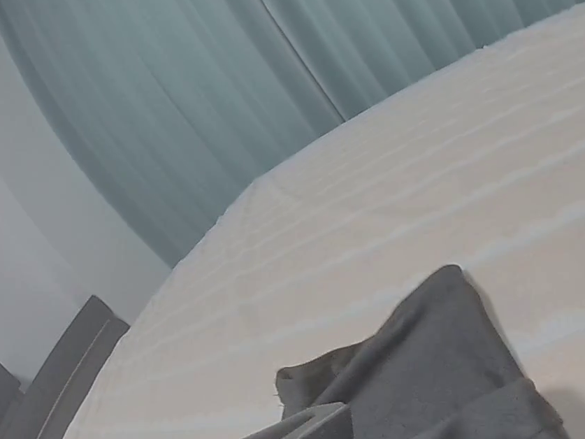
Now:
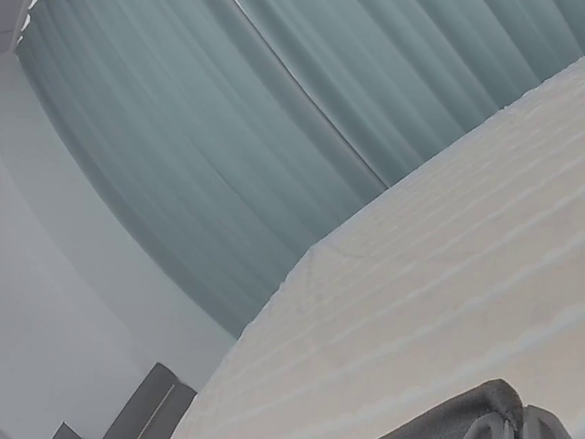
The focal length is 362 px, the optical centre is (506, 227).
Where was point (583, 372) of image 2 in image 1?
[582, 426]
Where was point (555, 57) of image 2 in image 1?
[547, 5]
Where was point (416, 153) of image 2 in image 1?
[380, 87]
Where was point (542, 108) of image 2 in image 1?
[527, 52]
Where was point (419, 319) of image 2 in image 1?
[353, 289]
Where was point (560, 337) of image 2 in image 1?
[545, 359]
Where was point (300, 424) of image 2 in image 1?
[205, 405]
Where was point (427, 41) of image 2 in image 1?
out of view
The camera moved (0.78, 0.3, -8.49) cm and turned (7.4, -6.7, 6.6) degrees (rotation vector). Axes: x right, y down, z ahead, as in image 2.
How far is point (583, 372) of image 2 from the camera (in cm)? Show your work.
Same point in image 1: (582, 426)
Lens distortion: too large to triangulate
Depth by eye ≈ 19.4 cm
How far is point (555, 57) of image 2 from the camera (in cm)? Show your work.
Same point in image 1: (547, 5)
Lens distortion: too large to triangulate
Depth by eye ≈ 130.8 cm
